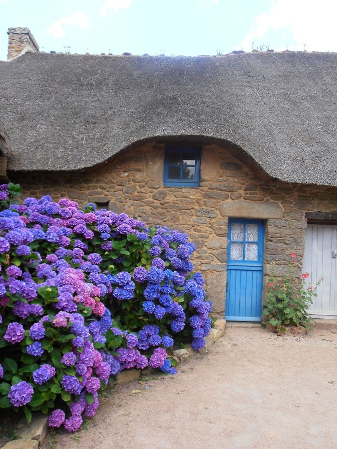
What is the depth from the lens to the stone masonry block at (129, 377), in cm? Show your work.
Edges: (115, 380), (140, 371)
Physical size across the view: about 24.9 cm
Size in the image = sqrt((140 - 115)^2 + (380 - 371)^2) = 27 px
Focal length: about 350 px
Distance from the camera = focal length * physical size / size in the image = 350 * 24.9 / 27 = 322.8 cm
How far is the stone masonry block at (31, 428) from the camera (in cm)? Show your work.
Edges: (16, 429), (48, 429)
Physical size across the view: about 21.4 cm
Size in the image = 48 - 16 = 32 px
Distance from the camera = focal length * physical size / size in the image = 350 * 21.4 / 32 = 234.1 cm
